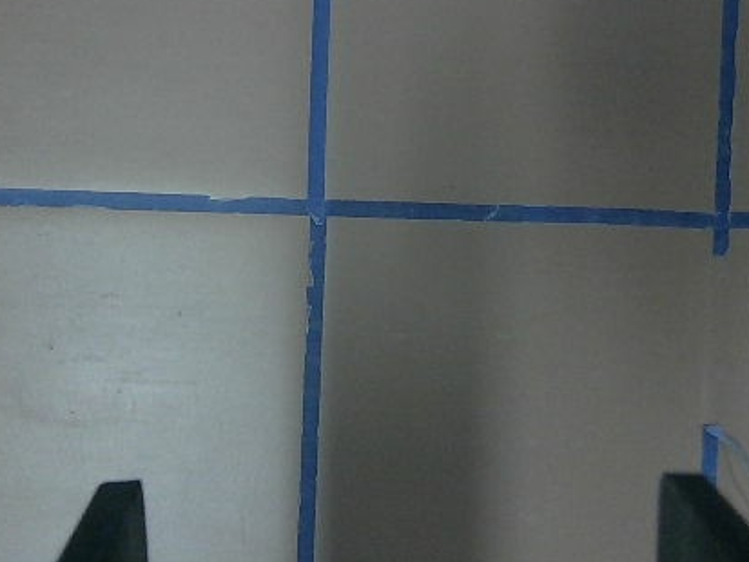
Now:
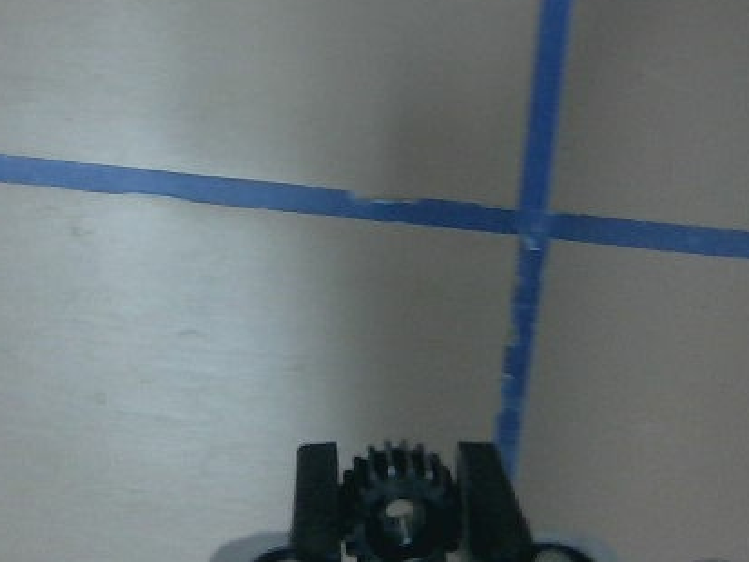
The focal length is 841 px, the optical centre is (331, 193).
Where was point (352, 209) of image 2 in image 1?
[209, 212]
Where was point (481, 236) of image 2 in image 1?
[285, 225]
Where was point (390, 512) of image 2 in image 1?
on the gripper
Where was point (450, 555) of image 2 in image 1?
on the gripper
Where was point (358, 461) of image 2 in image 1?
on the gripper
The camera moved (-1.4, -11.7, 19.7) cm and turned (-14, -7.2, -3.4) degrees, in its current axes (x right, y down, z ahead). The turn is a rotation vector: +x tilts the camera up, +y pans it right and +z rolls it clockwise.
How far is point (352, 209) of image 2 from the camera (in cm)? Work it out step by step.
Same point in image 1: (209, 212)
Lens distortion: small
Without the rotation = (209, 212) rotated by (14, 7.2, 3.4) degrees = (320, 0)
Shift in y = 0 - 209 = -209 px
Pixels from centre = 0 - 193 = -193 px
Depth = (focal length * move down - pixels from centre * move ahead) / shift = (841 * (-11.7) - (-193) * 19.7) / (-209) = (-9839.7 - (-3802.1)) / (-209) = -6037.6 / (-209) = 28.9 cm
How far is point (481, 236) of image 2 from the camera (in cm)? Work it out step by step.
Same point in image 1: (285, 225)
Lens distortion: small
Without the rotation = (285, 225) rotated by (14, 7.2, 3.4) degrees = (396, 17)
Shift in y = 17 - 236 = -219 px
Pixels from centre = 17 - 193 = -176 px
Depth = (focal length * move down - pixels from centre * move ahead) / shift = (841 * (-11.7) - (-176) * 19.7) / (-219) = (-9839.7 - (-3467.2)) / (-219) = -6372.5 / (-219) = 29.1 cm
